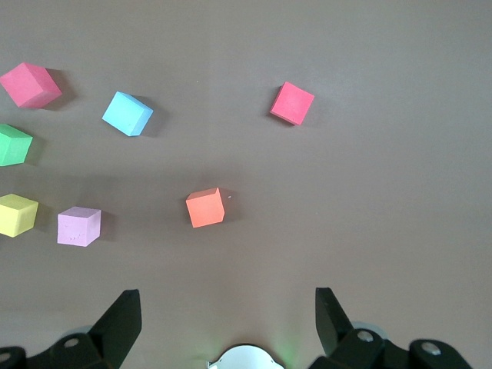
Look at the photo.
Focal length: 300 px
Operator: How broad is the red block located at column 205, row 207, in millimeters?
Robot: Roughly 71 millimeters.
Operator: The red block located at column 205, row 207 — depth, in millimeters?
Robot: Roughly 596 millimeters.
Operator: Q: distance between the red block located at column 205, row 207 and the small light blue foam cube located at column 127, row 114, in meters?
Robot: Roughly 0.231 meters.
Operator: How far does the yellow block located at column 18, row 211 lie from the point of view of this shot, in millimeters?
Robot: Roughly 595 millimeters.
